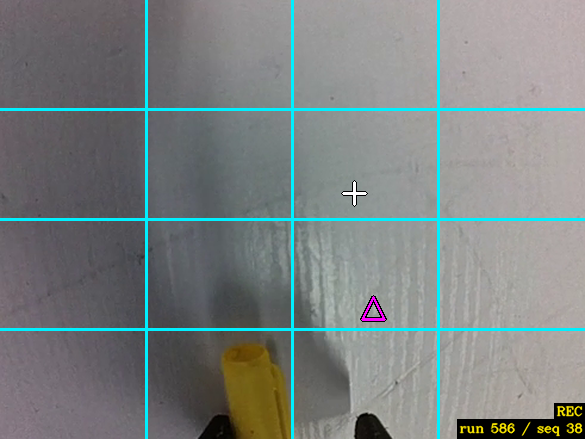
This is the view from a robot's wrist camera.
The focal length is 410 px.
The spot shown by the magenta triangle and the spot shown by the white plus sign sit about 0.029 metres from each other.
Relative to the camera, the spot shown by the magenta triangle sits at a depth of 0.098 metres.
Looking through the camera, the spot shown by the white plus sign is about 0.093 metres away.
